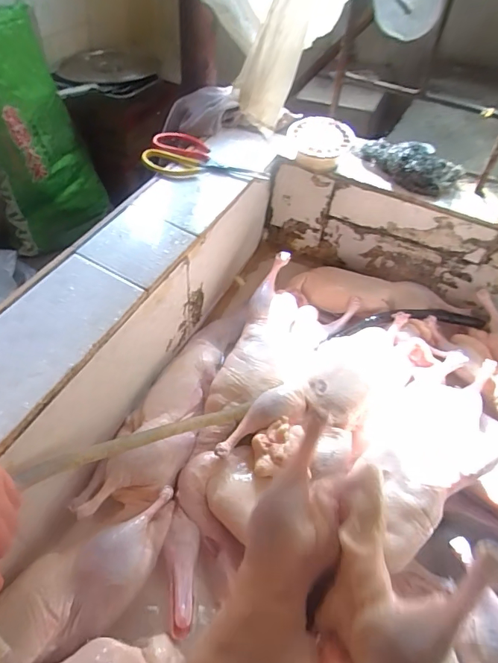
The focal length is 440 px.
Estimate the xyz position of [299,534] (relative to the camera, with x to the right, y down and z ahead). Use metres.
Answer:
(0.038, 0.152, 0.331)

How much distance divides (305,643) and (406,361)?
423 mm

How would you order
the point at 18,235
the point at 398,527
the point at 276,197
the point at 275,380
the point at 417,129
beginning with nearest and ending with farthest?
the point at 398,527, the point at 275,380, the point at 276,197, the point at 417,129, the point at 18,235

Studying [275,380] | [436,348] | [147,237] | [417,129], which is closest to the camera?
[147,237]

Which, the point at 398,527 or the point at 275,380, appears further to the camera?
the point at 275,380

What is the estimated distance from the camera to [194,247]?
541 millimetres

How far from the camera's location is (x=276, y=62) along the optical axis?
0.496 m

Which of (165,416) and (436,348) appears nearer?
(165,416)

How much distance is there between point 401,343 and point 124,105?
1.071 m

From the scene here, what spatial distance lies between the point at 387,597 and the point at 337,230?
569 millimetres

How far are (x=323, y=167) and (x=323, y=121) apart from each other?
71 millimetres

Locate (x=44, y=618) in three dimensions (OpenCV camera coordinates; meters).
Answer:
(-0.187, 0.263, 0.404)

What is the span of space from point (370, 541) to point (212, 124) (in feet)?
1.993

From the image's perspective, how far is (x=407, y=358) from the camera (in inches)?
25.54

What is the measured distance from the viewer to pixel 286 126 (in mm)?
717

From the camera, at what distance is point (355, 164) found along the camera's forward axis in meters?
0.692

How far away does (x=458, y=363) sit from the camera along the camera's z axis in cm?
56.0

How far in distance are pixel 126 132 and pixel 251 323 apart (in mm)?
964

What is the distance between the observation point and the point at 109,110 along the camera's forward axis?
127.5 cm

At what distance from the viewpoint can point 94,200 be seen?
1.308 meters

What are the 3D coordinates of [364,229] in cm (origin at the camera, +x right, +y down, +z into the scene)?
(19.0, -16.8, 72.6)

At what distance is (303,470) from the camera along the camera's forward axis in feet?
1.146

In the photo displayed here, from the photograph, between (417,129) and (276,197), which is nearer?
(276,197)
